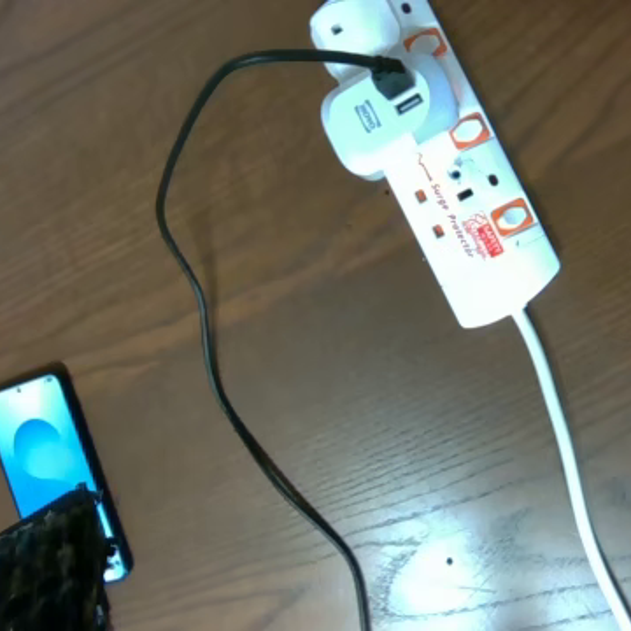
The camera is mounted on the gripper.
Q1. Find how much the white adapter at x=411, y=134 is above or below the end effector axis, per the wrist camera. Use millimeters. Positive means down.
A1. -34

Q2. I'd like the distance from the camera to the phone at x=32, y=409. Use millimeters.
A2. 405

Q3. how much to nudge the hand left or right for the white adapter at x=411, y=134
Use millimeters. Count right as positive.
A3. +20

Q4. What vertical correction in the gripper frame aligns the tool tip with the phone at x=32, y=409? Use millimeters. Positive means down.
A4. +160

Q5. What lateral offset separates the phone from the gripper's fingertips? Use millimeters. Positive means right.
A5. -242

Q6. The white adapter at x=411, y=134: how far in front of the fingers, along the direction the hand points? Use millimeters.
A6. 227

